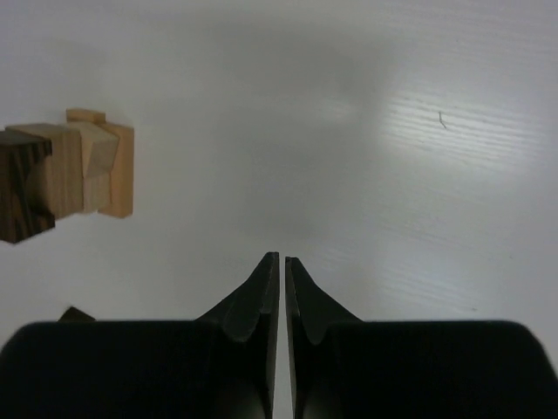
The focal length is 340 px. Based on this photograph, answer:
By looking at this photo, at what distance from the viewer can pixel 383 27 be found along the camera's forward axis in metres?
0.22

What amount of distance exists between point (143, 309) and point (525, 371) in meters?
0.35

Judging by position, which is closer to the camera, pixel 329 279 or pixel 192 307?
pixel 329 279

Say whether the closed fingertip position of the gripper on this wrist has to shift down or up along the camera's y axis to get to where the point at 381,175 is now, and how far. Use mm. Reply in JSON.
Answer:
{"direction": "up", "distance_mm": 49}

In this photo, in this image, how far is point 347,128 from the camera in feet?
0.79

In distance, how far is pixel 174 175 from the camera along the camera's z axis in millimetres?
279

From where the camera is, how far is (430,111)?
226mm

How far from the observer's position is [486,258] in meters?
0.25

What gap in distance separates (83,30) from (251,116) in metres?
0.14

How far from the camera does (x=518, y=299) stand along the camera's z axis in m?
0.25

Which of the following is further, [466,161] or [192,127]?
[192,127]

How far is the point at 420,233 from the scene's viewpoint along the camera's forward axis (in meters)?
0.25

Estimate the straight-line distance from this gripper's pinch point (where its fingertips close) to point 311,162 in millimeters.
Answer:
122

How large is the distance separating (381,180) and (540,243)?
4.70 inches

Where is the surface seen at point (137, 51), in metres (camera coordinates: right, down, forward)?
(-0.111, -0.121, 0.254)

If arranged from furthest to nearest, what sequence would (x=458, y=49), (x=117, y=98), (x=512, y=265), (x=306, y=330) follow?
(x=117, y=98) > (x=512, y=265) > (x=458, y=49) > (x=306, y=330)

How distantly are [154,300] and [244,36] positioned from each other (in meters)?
0.24

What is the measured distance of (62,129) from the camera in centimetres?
22.7

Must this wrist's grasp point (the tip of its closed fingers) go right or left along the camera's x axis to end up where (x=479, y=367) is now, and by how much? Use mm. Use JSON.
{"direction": "right", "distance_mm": 21}

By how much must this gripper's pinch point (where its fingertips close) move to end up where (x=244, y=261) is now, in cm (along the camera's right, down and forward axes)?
(-3.2, 1.9, 14.2)

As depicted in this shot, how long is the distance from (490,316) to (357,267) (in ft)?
0.35

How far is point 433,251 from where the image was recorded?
25.5 centimetres

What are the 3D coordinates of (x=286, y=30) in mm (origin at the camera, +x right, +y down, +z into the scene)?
(1, -123, 229)

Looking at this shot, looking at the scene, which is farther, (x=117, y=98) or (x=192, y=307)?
(x=192, y=307)

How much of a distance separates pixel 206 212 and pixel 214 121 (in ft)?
0.24

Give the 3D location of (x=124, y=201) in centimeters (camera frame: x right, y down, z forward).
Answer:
(-13.5, -1.0, 28.6)

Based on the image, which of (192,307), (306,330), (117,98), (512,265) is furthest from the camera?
(192,307)
